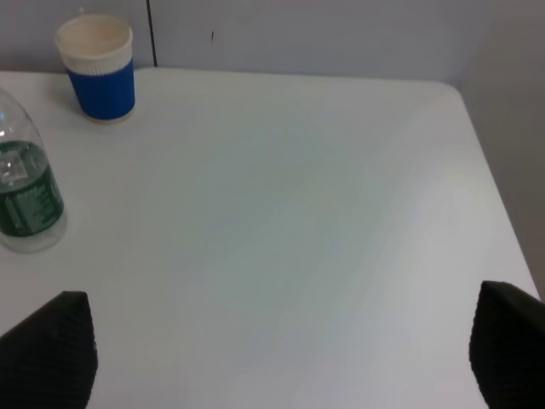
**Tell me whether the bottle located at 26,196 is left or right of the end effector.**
Left, as far as I can tell.

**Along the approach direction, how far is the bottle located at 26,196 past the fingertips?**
Something like 266 mm.

